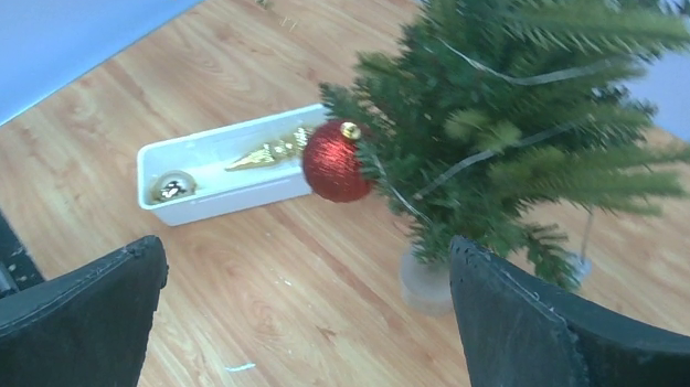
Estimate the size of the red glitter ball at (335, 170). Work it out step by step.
True span ≈ 5.4 cm
Edges: (325, 124), (343, 202)
Apparent span = √((343 - 325)² + (202 - 124)²) = 80 px
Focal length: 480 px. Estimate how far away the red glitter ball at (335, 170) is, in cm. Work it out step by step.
Distance = focal length × true span / apparent span = 480 × 5.4 / 80 = 32.4 cm
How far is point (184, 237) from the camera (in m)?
0.600
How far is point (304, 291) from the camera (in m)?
0.547
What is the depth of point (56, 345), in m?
0.091
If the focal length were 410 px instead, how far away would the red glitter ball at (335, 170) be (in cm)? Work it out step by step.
Distance = focal length × true span / apparent span = 410 × 5.4 / 80 = 27.7 cm
